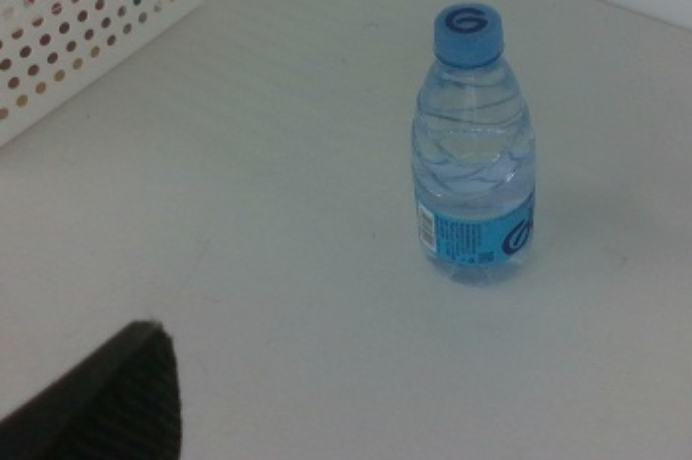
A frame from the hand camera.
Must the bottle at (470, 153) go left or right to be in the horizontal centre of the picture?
Left
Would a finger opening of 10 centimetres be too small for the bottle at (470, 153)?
No
